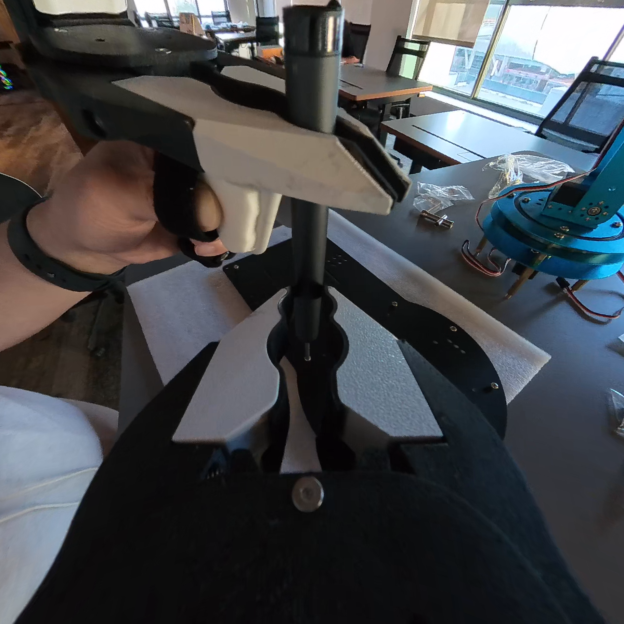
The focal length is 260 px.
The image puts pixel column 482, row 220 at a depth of 14.7 inches.
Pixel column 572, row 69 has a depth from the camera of 99.4 inches.
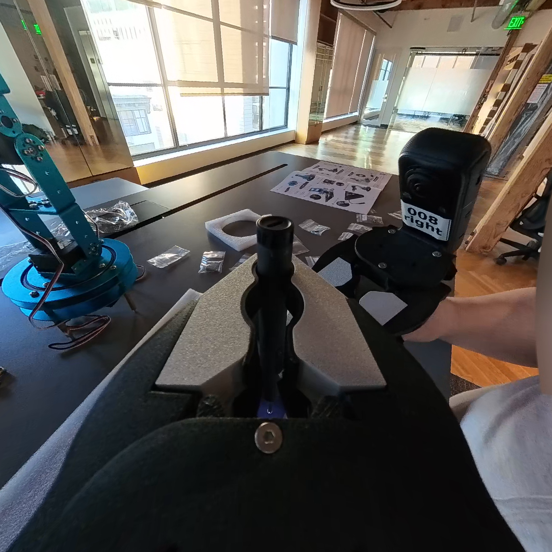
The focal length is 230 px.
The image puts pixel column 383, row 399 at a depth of 2.4 inches.
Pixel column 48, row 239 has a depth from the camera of 10.2 inches.
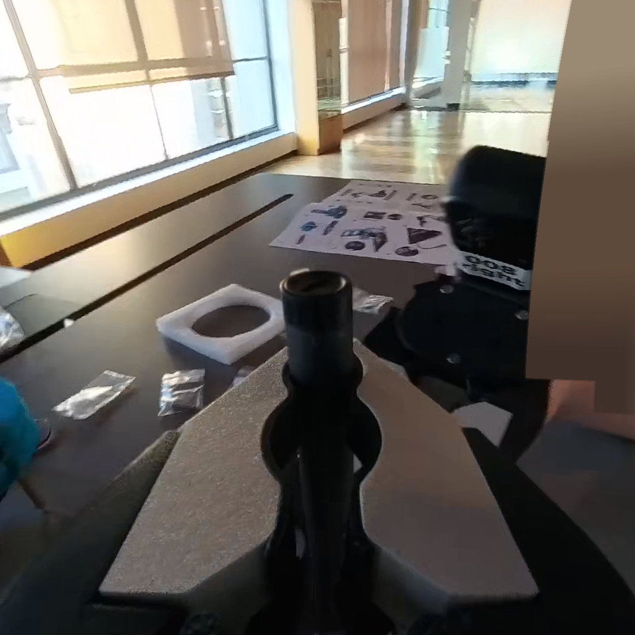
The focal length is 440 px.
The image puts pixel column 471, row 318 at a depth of 8.9 inches.
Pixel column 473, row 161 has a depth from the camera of 6.7 inches.
